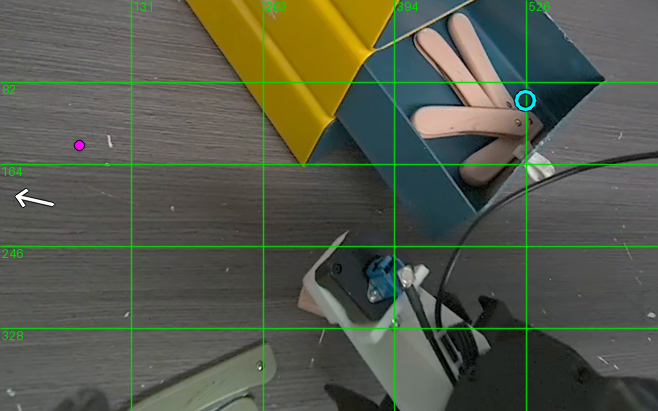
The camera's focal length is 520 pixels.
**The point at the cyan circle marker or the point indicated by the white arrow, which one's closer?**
I'd say the point indicated by the white arrow.

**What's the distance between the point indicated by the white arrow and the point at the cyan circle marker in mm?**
Best guess: 390mm.

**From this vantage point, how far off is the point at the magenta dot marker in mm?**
Somewhere near 383mm.

